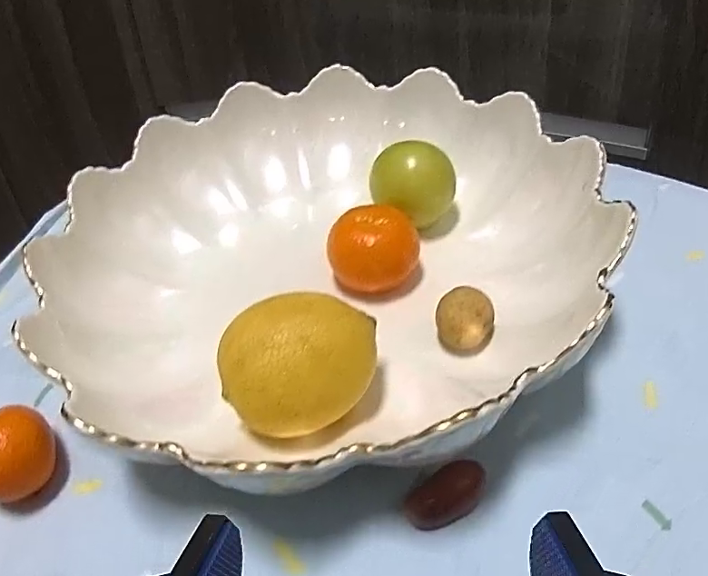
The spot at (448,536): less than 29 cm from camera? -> yes
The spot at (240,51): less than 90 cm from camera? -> yes
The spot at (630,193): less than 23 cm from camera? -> no
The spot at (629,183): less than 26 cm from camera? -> no
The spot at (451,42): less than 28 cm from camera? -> no
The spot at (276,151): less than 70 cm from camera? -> yes
